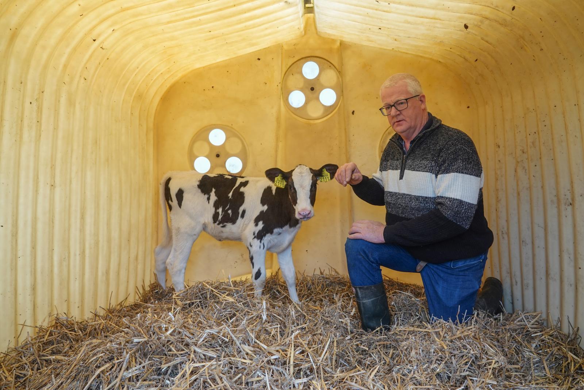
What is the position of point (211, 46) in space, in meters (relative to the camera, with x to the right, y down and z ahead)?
(-0.95, -1.76, 4.95)

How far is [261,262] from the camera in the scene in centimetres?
455

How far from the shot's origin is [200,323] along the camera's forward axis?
2.96 meters

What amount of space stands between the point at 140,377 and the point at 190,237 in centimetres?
263

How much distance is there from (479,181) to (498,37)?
1.58 meters

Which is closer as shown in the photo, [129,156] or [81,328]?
[81,328]

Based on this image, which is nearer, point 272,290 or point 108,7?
point 108,7

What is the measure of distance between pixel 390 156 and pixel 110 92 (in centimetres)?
286

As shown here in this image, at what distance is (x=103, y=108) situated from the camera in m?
4.14

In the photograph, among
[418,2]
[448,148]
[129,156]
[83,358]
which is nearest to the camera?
[83,358]

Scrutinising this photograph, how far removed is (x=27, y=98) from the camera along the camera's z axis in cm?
317

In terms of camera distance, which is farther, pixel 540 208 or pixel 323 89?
pixel 323 89

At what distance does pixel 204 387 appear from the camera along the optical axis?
2.29m

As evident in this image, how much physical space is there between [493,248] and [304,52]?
3.32m

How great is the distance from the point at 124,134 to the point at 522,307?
171 inches

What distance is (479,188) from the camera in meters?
3.01

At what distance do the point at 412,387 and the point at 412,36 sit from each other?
3.66 meters

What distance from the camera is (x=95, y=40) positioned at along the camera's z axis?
11.9ft

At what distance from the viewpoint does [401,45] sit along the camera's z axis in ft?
16.3

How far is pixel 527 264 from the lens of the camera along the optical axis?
12.3 ft

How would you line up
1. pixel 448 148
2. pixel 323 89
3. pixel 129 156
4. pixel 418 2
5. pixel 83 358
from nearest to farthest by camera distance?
pixel 83 358
pixel 448 148
pixel 418 2
pixel 129 156
pixel 323 89

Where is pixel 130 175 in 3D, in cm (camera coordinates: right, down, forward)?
(-180, -22, 464)

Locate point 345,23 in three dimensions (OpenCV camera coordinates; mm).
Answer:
(619, -2001, 4855)
